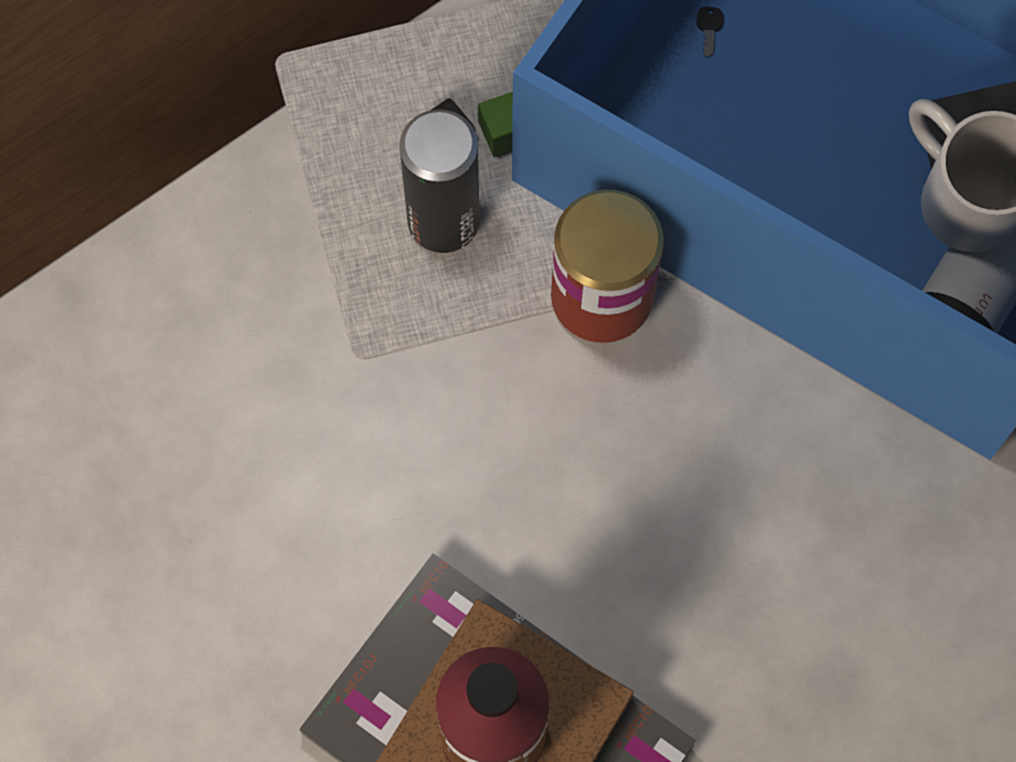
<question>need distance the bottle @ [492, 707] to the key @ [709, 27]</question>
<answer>The bottle @ [492, 707] and the key @ [709, 27] are 60 cm apart.</answer>
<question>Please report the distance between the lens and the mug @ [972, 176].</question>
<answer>Looking through the camera, the mug @ [972, 176] is about 146 cm away.</answer>
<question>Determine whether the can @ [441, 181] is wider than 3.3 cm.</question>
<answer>yes</answer>
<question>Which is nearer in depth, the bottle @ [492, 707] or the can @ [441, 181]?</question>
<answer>Of the bottle @ [492, 707] and the can @ [441, 181], nearest the camera position is the bottle.</answer>
